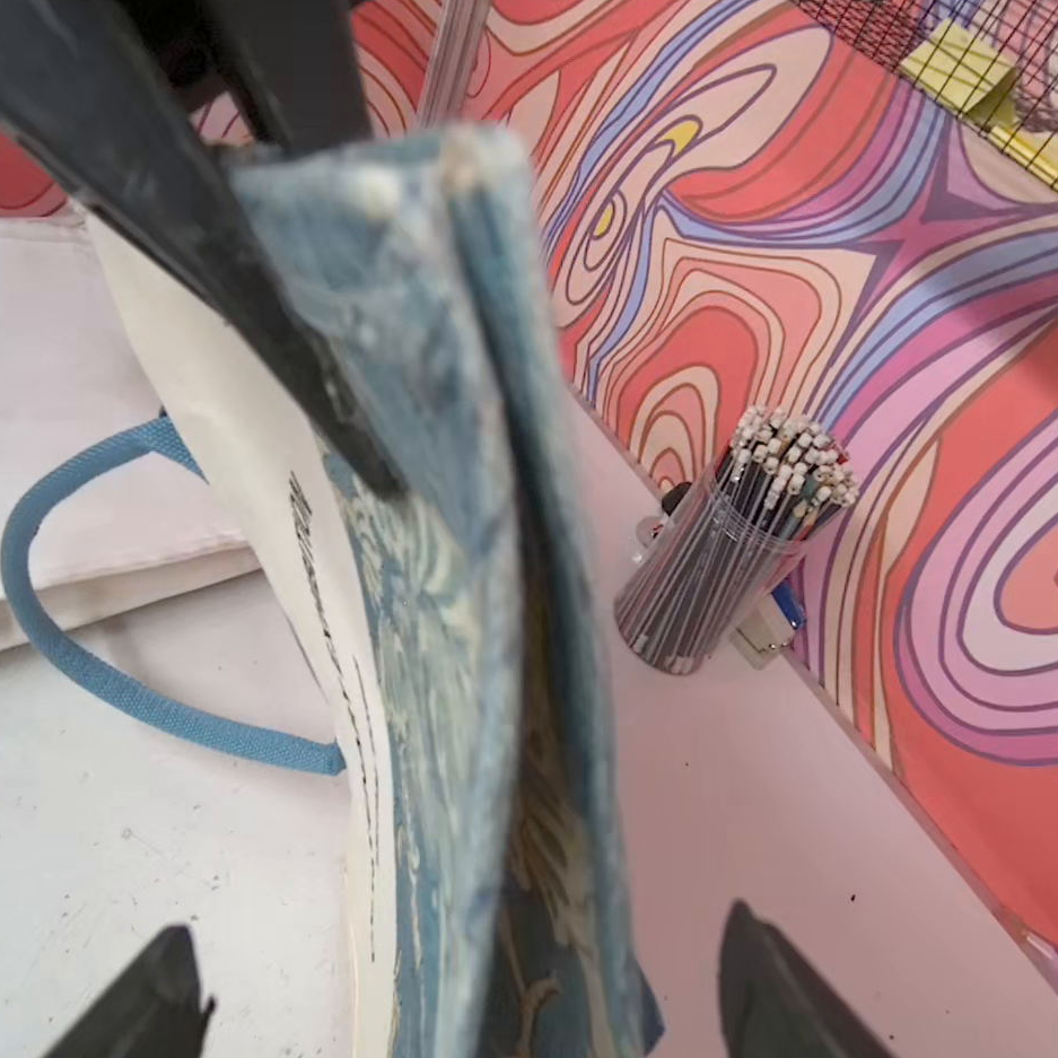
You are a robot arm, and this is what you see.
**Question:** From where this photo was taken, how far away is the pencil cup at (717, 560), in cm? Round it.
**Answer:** 51 cm

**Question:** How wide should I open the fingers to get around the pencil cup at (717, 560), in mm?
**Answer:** 76 mm

